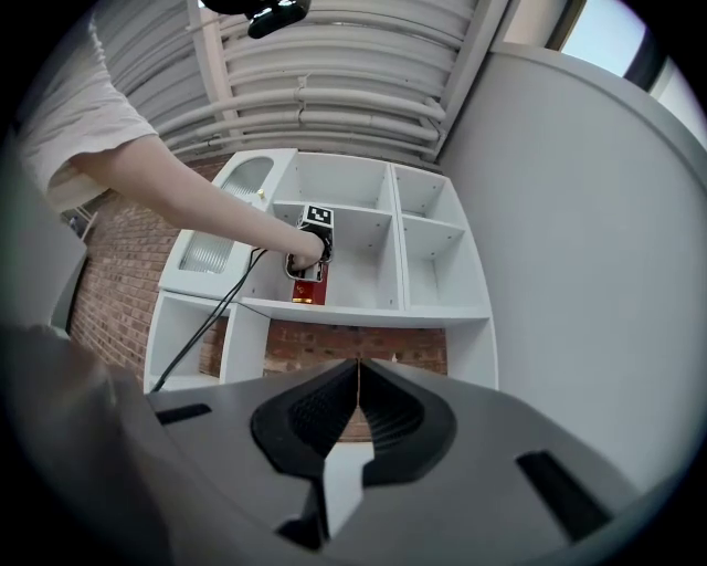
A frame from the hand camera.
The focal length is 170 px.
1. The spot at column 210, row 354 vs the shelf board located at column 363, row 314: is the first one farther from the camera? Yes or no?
Yes
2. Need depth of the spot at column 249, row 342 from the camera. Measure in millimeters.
396 mm
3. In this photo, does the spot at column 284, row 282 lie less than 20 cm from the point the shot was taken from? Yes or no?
No
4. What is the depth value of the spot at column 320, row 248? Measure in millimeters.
337 mm
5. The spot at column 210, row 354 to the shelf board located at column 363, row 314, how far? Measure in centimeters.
68.4 cm
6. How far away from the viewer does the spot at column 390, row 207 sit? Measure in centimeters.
53.8 cm
